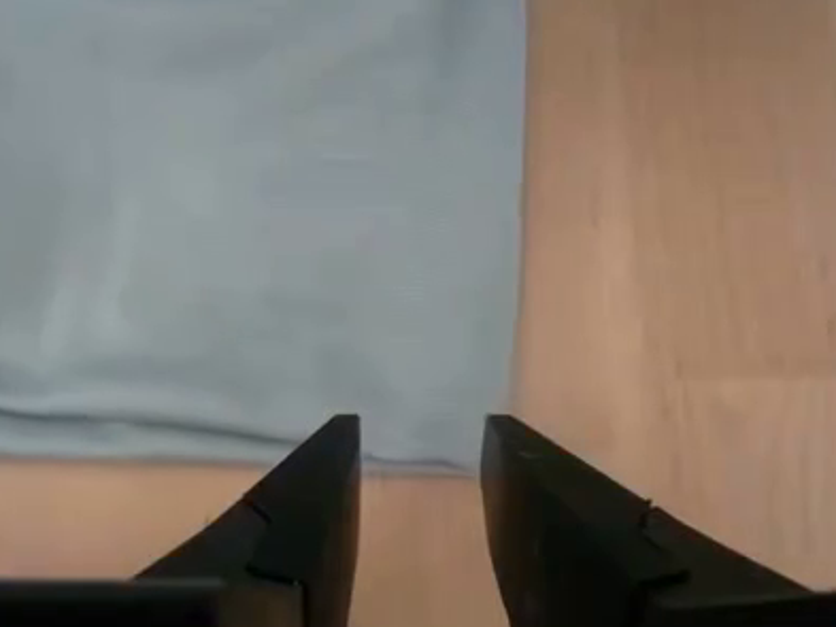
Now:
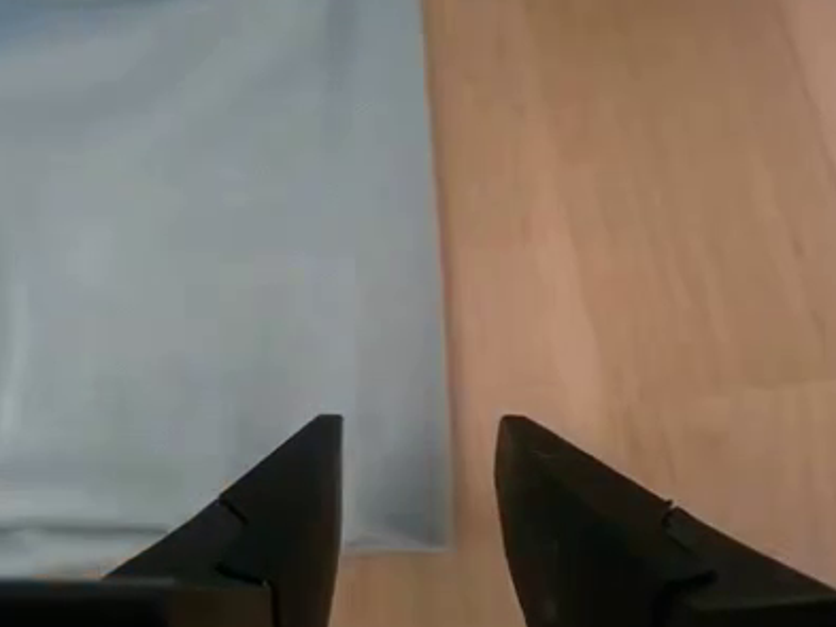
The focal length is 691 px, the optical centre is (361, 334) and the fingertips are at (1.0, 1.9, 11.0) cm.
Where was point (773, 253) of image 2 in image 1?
[801, 265]
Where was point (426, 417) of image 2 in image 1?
[489, 365]
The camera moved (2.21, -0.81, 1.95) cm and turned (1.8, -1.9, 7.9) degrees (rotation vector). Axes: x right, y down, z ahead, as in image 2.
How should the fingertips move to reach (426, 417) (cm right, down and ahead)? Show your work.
In image 1: (489, 365)
Lens distortion: small
With the camera's turn undone = (489, 365) rotated by (-1.8, 1.9, -7.9) degrees = (518, 367)
Parallax in x = 518 - 426 = 92 px
Pixels from centre = 518 - 361 = 157 px
Depth = (focal length * move right - pixels from centre * move ahead) / parallax = (691 * 2.21 - 157 * 1.95) / 92 = (1527.11 - 306.15) / 92 = 1220.96 / 92 = 13.3 cm
Right of the camera = (x - centre x) * depth / focal length = (426 - 361) * 13.3 / 691 = 1.3 cm
Down from the camera = (y - centre y) * depth / focal length = (417 - 334) * 13.3 / 691 = 1.6 cm
From the fingertips = (right, down, depth) - fingertips = (1.3, 1.6, 13.3) - (1.0, 1.9, 11.0) = (0.3, -0.3, 2.3) cm
Between the fingers? no
